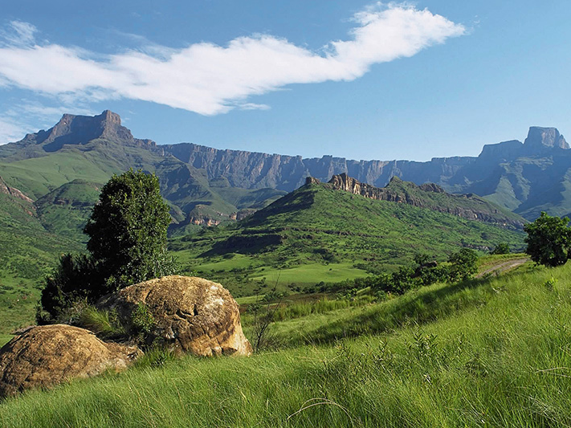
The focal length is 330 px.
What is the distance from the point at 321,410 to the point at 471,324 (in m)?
3.26

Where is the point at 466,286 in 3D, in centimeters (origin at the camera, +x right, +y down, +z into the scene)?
(657, 263, 1169)

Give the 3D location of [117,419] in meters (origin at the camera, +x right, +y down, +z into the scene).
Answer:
(-1.85, 2.28, 3.71)

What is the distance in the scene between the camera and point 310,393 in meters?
3.34

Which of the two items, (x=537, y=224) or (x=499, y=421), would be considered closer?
(x=499, y=421)

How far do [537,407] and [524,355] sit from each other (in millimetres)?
967

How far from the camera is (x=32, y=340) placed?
781cm

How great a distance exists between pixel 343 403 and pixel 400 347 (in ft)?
6.04

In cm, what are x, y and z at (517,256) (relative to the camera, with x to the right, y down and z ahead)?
(2754, 508, 3812)

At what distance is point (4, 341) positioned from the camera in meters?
42.7

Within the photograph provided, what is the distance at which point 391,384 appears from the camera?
9.62 ft

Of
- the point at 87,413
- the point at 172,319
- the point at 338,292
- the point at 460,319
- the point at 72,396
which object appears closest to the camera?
the point at 87,413

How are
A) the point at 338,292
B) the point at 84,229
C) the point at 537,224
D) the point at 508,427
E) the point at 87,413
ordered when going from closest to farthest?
the point at 508,427 < the point at 87,413 < the point at 537,224 < the point at 84,229 < the point at 338,292

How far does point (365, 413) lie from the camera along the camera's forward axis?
2.70 m

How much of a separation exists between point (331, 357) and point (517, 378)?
95.6 inches

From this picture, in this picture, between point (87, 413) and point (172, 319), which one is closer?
point (87, 413)

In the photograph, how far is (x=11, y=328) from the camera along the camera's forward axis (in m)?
64.7

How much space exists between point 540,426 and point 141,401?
3.89 meters

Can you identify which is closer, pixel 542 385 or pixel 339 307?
pixel 542 385

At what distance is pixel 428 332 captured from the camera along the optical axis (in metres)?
5.62

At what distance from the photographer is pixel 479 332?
4300 millimetres

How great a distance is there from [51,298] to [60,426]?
26.0 m

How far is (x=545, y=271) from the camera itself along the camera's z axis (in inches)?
419
